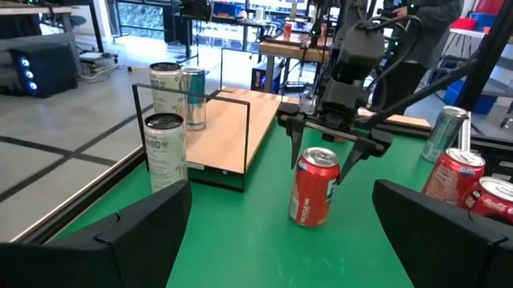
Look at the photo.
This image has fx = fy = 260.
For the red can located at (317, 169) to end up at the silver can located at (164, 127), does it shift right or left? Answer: Left.
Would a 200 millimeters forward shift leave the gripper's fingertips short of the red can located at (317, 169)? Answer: Yep.
